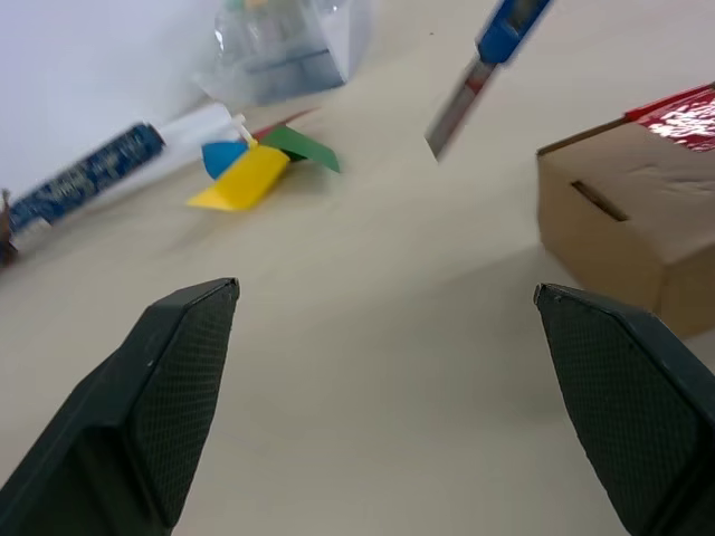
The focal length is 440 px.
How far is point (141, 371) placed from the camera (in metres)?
0.062

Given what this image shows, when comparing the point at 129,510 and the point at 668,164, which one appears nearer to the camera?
the point at 129,510

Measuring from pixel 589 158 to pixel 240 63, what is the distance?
21.87 inches

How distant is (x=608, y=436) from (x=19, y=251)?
624 mm

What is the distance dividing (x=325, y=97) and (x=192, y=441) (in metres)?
0.592

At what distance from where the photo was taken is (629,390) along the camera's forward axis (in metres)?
0.069

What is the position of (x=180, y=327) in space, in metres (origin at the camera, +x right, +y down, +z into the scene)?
(-0.028, 0.009, 0.070)

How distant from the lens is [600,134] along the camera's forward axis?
22.5 cm

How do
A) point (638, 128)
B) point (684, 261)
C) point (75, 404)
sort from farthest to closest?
1. point (638, 128)
2. point (684, 261)
3. point (75, 404)

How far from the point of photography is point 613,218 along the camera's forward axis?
0.608 ft

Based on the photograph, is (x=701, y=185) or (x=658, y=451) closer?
(x=658, y=451)

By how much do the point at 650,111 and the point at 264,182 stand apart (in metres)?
0.293

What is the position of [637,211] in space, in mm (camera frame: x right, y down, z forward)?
(116, -24, 180)

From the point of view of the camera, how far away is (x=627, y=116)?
9.09 inches

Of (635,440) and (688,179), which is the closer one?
(635,440)

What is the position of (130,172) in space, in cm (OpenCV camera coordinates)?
(-22.6, -9.6, 43.8)

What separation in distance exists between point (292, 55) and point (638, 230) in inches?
21.00

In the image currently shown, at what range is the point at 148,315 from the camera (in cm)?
7.3

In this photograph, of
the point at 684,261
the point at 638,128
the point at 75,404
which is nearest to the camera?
the point at 75,404

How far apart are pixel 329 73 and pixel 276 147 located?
23.5cm

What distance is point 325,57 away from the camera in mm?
568

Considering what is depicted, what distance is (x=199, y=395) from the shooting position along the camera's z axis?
0.077 meters

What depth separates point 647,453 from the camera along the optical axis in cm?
6.5
